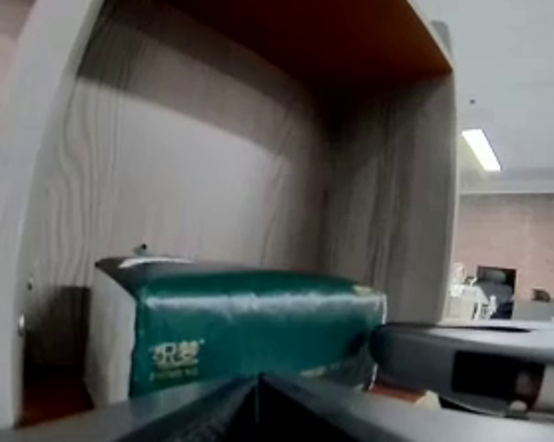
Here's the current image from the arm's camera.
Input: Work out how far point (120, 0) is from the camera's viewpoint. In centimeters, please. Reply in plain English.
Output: Relative to the camera, point (120, 0) sits at a depth of 17.1 centimeters.
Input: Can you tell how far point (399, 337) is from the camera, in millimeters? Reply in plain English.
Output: The estimated depth of point (399, 337) from the camera is 144 millimeters.
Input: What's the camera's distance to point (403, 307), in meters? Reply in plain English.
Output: The range from the camera to point (403, 307) is 0.229 meters.
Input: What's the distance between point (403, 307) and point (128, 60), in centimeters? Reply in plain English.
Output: The segment joining point (403, 307) and point (128, 60) has a length of 27.6 centimeters.
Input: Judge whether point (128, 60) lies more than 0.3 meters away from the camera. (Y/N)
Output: N
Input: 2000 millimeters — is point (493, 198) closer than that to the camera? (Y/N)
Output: N
